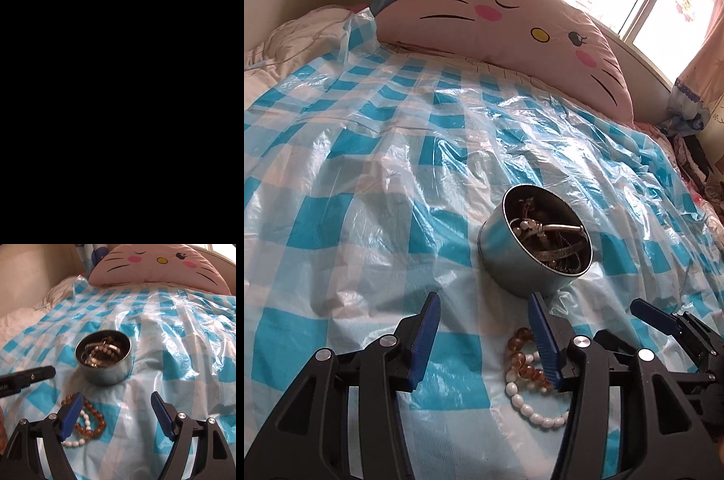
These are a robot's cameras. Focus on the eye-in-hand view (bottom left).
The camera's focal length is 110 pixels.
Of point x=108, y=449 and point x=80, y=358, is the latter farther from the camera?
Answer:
yes
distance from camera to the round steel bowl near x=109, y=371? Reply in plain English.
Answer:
About 16.0 centimetres.
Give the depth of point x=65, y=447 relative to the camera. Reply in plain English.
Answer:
10.6 centimetres, roughly.
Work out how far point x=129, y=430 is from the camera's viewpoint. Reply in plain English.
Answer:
12.0 centimetres from the camera.
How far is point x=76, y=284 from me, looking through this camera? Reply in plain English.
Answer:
It's about 54.9 centimetres away.
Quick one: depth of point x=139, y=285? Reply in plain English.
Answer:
It's roughly 63.9 centimetres from the lens.
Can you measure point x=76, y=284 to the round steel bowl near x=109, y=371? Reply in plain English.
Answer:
69.1 centimetres
